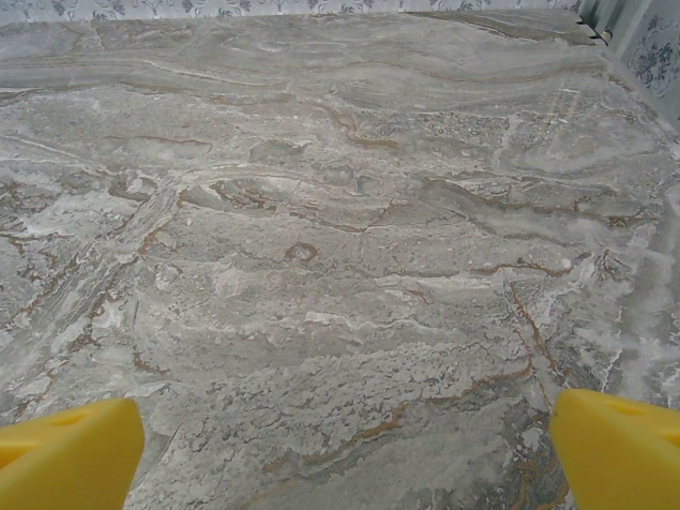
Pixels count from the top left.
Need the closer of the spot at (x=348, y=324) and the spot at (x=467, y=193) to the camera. The spot at (x=348, y=324) is nearer.
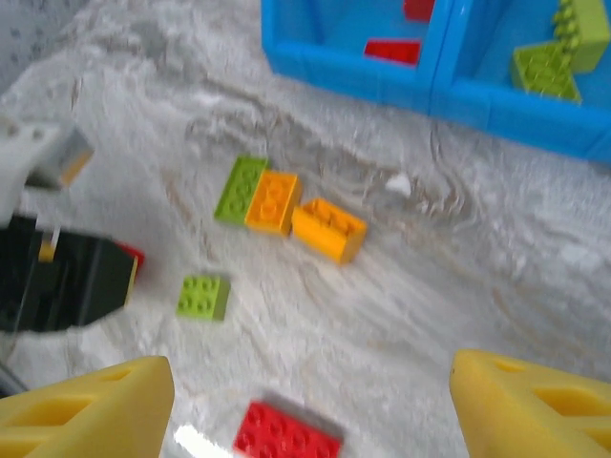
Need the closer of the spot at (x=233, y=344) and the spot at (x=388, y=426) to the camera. The spot at (x=388, y=426) is nearer.
